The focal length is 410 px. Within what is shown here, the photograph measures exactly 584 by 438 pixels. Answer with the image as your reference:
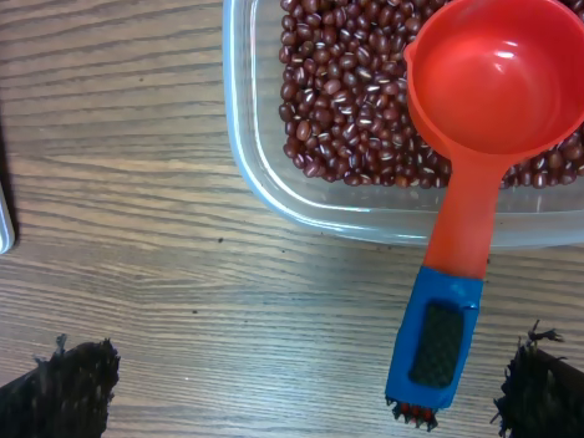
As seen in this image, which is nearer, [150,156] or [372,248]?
[372,248]

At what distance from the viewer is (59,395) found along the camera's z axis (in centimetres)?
7.5

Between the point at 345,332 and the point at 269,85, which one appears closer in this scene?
the point at 269,85

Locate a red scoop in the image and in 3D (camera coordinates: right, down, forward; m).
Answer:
(506,76), at (0.082, -0.055, 0.149)

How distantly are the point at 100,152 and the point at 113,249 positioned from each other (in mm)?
61

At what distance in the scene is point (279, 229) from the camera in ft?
0.757

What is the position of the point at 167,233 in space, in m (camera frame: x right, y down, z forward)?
(-0.075, 0.009, 0.249)

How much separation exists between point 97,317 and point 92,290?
0.019m

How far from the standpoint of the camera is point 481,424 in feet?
0.740

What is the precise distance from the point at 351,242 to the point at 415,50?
110 mm

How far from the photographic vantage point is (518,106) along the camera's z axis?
0.480 ft

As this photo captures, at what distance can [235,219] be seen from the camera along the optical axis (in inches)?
9.30

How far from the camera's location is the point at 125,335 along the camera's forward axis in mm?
273

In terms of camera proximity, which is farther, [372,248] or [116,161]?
[116,161]

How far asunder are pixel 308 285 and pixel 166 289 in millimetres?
91

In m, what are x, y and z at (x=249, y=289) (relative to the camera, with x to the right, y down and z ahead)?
(-0.025, 0.042, 0.243)

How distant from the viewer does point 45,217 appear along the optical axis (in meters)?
0.268

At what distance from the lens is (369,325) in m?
0.230
